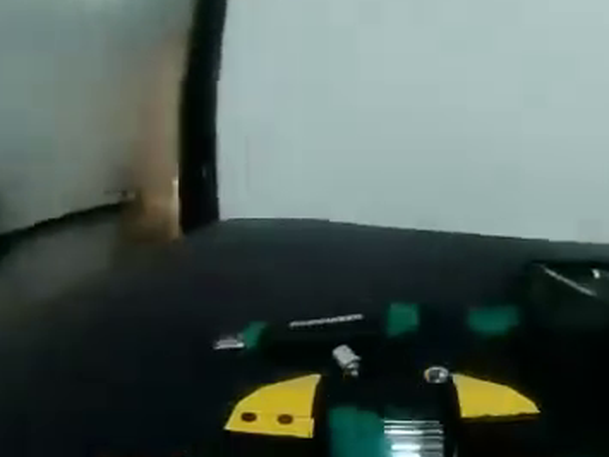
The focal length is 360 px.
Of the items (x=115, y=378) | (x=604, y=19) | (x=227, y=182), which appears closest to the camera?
(x=115, y=378)

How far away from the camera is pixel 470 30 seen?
44.3cm

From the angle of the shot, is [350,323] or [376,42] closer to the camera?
[350,323]

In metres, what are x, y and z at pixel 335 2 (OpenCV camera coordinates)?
(0.032, -0.372, 0.519)

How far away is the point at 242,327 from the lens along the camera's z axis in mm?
262

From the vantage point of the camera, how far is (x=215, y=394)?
0.617 ft

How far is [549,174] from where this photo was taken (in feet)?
1.449

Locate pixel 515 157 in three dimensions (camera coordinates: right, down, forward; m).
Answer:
(0.305, -0.106, 0.459)

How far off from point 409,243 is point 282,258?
0.168 meters

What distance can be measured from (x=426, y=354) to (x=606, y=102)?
487 mm

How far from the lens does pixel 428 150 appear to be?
1.681 ft

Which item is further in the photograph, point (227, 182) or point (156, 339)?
point (227, 182)

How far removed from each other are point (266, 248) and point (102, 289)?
21.3 centimetres

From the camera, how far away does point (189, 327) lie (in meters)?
0.266

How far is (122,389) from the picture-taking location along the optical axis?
0.185 m

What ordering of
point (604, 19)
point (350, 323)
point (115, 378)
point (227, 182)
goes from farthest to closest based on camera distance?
point (227, 182)
point (604, 19)
point (350, 323)
point (115, 378)

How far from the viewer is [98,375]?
195 mm

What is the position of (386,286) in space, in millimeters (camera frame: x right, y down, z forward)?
(73, 52, 318)

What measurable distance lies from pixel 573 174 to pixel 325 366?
46.9cm

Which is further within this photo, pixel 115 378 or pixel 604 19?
pixel 604 19

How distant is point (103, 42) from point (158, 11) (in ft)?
0.418

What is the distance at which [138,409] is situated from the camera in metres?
0.168

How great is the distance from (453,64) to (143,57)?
0.497 meters
